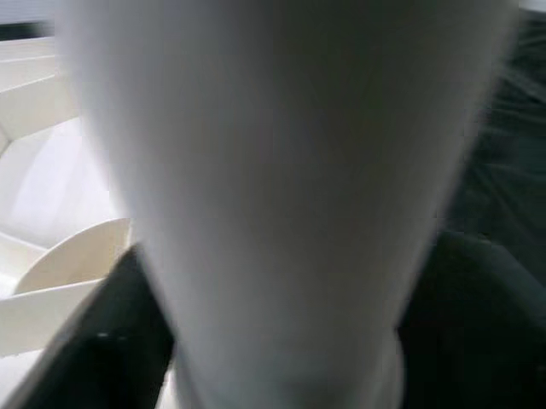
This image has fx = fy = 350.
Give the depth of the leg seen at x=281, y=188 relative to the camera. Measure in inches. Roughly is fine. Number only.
2

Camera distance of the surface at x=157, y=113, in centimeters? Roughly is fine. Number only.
5

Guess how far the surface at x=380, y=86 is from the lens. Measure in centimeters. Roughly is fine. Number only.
4

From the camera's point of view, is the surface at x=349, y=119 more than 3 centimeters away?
yes

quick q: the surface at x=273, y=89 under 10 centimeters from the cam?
yes

